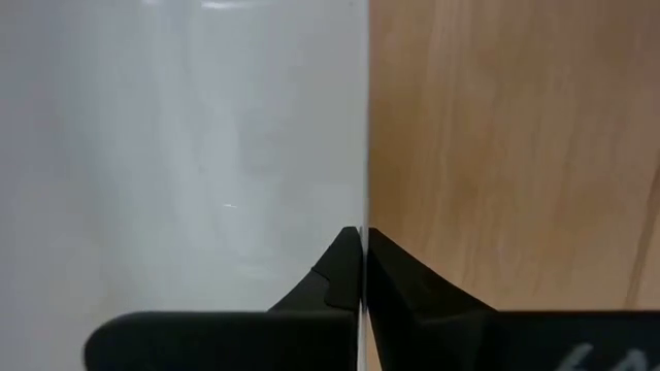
Given the spot at pixel (x=485, y=268) and the spot at pixel (x=311, y=279), return the one farther from the camera.
(A) the spot at pixel (x=485, y=268) (B) the spot at pixel (x=311, y=279)
A

What's the straight distance from the spot at pixel (x=485, y=268) over to the spot at pixel (x=459, y=47)?
(A) 307 millimetres (B) 154 millimetres (C) 610 millimetres
B

how far away is the spot at pixel (x=311, y=279) from the spot at pixel (x=587, y=198)
(A) 318 millimetres (B) 218 millimetres
B

What's the straight distance from the spot at pixel (x=317, y=191) over to the spot at pixel (x=584, y=300)?
(A) 92 millimetres (B) 189 millimetres
B

How far into the scene is the spot at pixel (x=317, y=191), counting from the camera?
(A) 135 millimetres (B) 232 millimetres
B

What's the camera's distance to the spot at pixel (x=418, y=31)?
(A) 237 millimetres (B) 120 millimetres (C) 31 millimetres (D) 61 millimetres
A

Please report the distance between the lens and the spot at pixel (x=584, y=300).
(A) 398 millimetres (B) 215 millimetres
B

